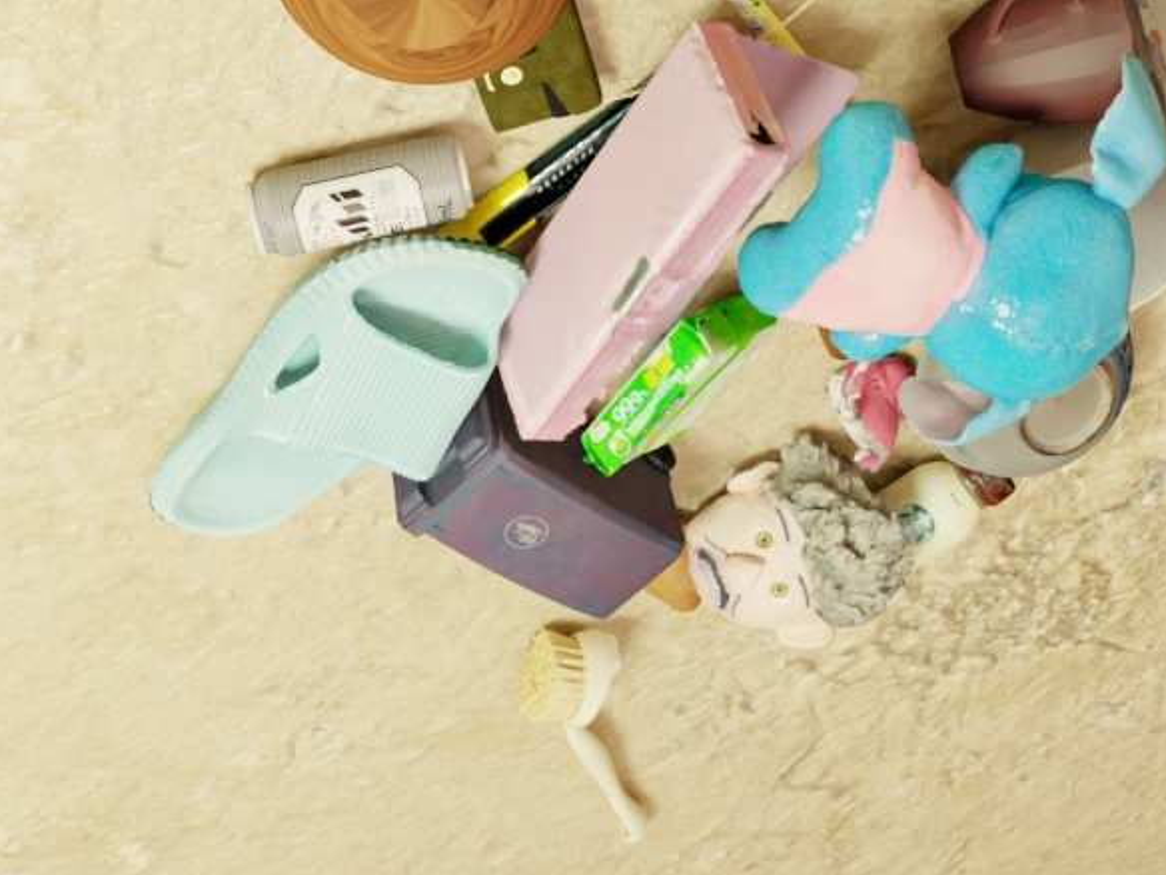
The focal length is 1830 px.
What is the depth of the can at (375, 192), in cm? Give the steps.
Endpoints: (253, 218), (468, 172)
Physical span: about 11.0 cm
Span in the image = sqrt((468 - 253)^2 + (218 - 172)^2) = 220 px
Depth = focal length * physical span / span in the image = 1830 * 11.0 / 220 = 91.5 cm
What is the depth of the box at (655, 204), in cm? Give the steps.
Endpoints: (816, 59), (521, 438)
Physical span: about 24.8 cm
Span in the image = sqrt((816 - 521)^2 + (438 - 59)^2) = 480 px
Depth = focal length * physical span / span in the image = 1830 * 24.8 / 480 = 94.5 cm
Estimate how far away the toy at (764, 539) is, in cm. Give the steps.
Endpoints: (668, 601), (830, 444)
Physical span: about 14.1 cm
Span in the image = sqrt((830 - 668)^2 + (601 - 444)^2) = 226 px
Depth = focal length * physical span / span in the image = 1830 * 14.1 / 226 = 114.2 cm
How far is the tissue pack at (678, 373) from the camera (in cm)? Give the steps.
Endpoints: (748, 301), (599, 472)
Physical span: about 12.7 cm
Span in the image = sqrt((748 - 599)^2 + (472 - 301)^2) = 227 px
Depth = focal length * physical span / span in the image = 1830 * 12.7 / 227 = 102.4 cm
